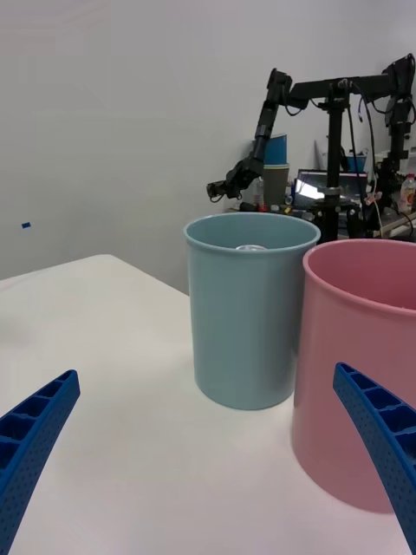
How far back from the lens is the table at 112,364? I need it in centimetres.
53.0
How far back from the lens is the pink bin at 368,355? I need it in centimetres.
25.6
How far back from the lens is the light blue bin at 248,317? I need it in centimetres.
37.7
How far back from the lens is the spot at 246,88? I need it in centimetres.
182.6
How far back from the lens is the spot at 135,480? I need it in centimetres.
35.3
